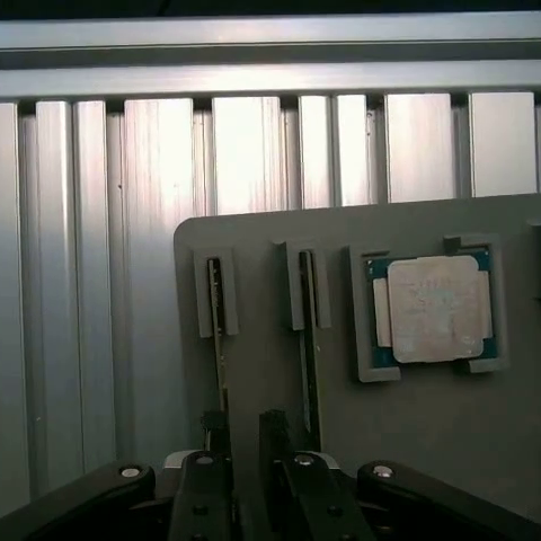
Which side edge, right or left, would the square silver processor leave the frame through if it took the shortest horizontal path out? right
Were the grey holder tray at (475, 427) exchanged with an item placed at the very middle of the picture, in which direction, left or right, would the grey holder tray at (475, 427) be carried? left
